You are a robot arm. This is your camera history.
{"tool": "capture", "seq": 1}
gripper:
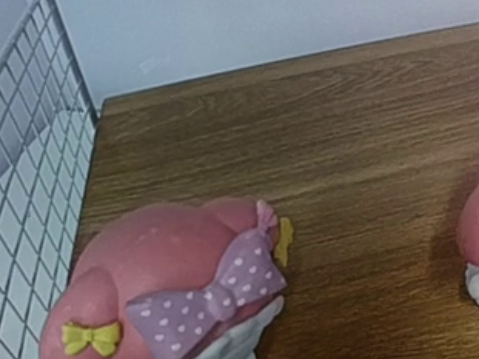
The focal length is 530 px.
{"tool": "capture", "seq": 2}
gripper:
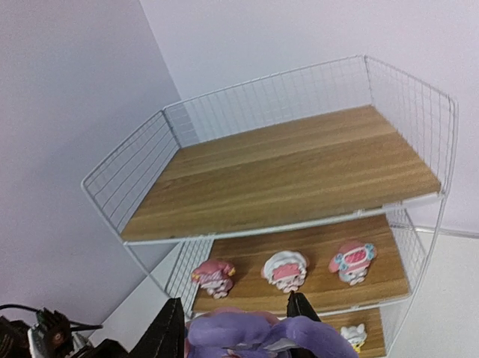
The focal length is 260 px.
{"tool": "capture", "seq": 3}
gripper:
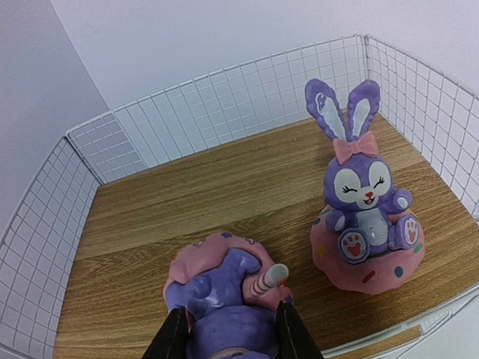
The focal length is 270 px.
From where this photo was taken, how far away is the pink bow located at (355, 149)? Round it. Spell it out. Twelve centimetres.
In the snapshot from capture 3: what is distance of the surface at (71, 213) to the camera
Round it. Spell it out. Twenty-one centimetres.
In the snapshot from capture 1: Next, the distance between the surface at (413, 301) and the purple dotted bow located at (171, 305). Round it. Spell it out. Eight centimetres.
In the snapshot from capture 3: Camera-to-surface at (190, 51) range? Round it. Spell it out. Fifty-four centimetres.
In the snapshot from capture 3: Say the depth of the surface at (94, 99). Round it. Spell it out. Sixty-three centimetres.
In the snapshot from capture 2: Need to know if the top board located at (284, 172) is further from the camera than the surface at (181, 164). No.
